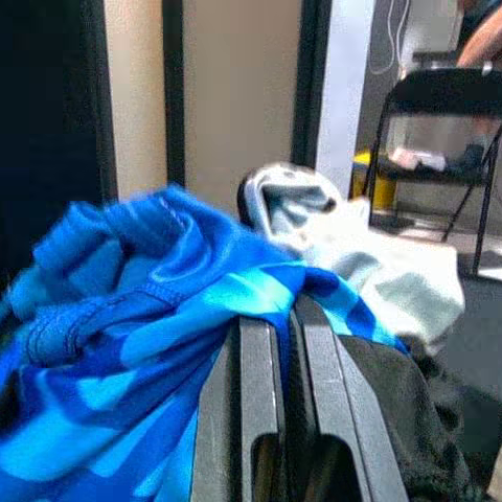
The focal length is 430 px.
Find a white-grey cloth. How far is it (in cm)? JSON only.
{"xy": [405, 277], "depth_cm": 23.9}
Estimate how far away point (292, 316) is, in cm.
9.0
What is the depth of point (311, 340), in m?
0.083
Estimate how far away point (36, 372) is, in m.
0.137
